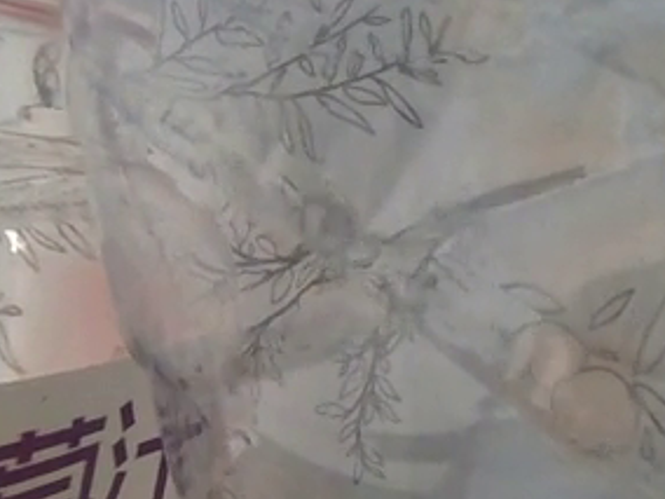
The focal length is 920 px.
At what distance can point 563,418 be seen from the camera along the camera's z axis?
0.09m

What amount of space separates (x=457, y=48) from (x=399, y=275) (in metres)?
0.03

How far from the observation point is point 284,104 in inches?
4.27

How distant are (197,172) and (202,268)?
12 mm

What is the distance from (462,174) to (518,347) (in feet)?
0.06

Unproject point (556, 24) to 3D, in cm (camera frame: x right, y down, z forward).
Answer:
(2.3, -2.3, 9.5)

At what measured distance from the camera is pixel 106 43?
4.80 inches

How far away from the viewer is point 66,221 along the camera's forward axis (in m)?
0.13

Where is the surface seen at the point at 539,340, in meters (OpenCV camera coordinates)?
(0.021, 0.009, 0.092)

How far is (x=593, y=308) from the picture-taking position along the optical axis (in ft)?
0.30

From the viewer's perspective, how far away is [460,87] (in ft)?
0.33

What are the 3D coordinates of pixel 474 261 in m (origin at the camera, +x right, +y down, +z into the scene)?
(0.015, 0.001, 0.096)

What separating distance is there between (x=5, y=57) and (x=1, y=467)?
7.3cm

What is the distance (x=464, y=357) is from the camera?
94mm

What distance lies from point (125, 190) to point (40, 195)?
2.0cm

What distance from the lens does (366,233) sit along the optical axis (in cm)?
10.2

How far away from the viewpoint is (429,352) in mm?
95

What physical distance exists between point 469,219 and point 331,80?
23 millimetres
